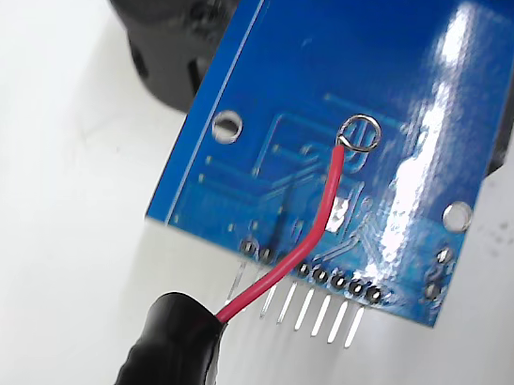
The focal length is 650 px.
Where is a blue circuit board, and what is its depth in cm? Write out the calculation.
Location: (392, 37)
Edges: (217, 52), (491, 151)
Size in the image = sqrt((491 - 217)**2 + (151 - 52)**2) = 291 px
Physical size ~ 8.5 cm
Distance = focal length * physical size / size in the image = 650 * 8.5 / 291 = 19.0 cm
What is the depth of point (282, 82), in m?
0.181
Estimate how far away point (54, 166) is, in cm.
26.2
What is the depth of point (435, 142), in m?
0.179
